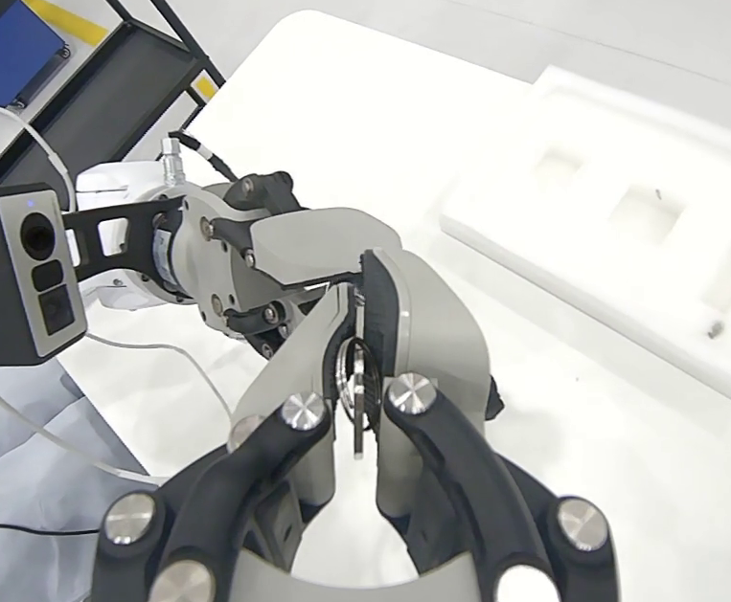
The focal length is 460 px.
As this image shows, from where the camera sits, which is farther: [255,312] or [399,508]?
[255,312]

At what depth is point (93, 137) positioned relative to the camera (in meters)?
1.028

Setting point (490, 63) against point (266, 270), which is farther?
point (490, 63)

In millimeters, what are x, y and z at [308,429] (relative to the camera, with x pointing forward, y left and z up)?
(85, 11, -23)

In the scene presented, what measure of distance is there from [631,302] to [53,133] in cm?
128.3

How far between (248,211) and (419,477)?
159 mm

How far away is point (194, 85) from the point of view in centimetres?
142.8

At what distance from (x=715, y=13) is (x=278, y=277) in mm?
1523

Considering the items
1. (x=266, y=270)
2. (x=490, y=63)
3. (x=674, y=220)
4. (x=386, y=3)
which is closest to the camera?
(x=266, y=270)

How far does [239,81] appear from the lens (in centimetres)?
63.8

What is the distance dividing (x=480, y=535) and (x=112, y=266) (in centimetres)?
24.9

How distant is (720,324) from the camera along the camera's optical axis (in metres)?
0.355

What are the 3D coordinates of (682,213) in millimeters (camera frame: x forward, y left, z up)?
(392, -283, 79)

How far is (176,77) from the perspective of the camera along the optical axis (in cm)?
101.3

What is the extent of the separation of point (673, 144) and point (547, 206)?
0.430 feet

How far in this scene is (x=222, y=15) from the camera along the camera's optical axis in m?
1.670

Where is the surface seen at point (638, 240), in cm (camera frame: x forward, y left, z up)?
(39.6, -24.2, 5.5)

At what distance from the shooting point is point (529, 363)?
0.421 meters

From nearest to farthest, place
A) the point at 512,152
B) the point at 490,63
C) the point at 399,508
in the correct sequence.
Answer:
the point at 399,508 → the point at 512,152 → the point at 490,63

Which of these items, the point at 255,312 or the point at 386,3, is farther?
the point at 386,3

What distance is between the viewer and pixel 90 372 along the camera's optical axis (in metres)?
0.551

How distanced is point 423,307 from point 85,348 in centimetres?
59.0

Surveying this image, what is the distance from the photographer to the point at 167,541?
6.6 cm
